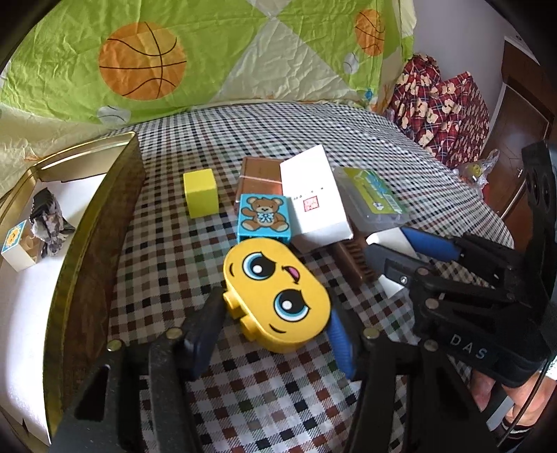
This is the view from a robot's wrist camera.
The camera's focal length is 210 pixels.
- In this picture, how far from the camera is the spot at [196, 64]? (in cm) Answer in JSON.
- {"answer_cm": 26.3}
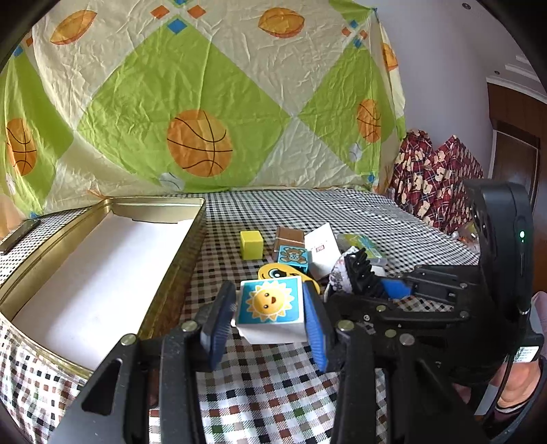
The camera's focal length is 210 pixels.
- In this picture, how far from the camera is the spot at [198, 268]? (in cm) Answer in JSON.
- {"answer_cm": 24.0}
